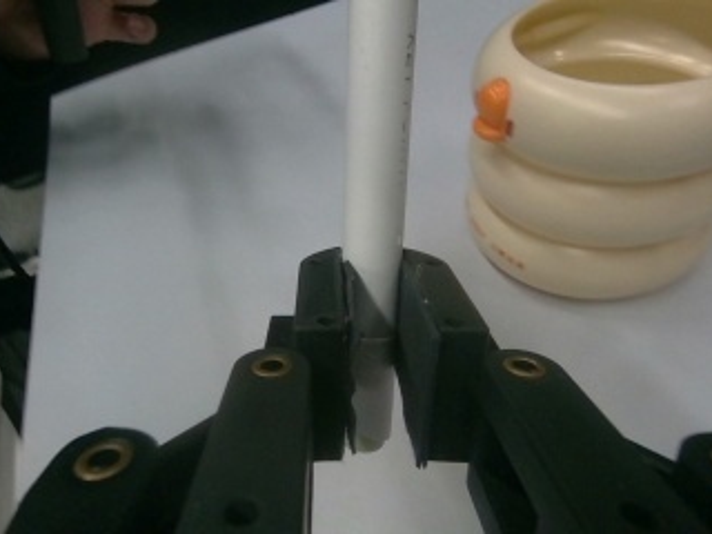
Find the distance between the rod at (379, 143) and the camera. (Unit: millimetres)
78 millimetres or so.
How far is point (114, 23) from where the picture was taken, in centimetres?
31.1 centimetres, roughly.
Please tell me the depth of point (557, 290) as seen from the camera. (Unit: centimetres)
Point (557, 290) sits about 21.2 centimetres away.
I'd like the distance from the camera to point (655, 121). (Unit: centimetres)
About 15.1 centimetres.
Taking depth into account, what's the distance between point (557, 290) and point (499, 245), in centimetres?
About 3.0 centimetres.
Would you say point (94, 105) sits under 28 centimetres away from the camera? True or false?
False.
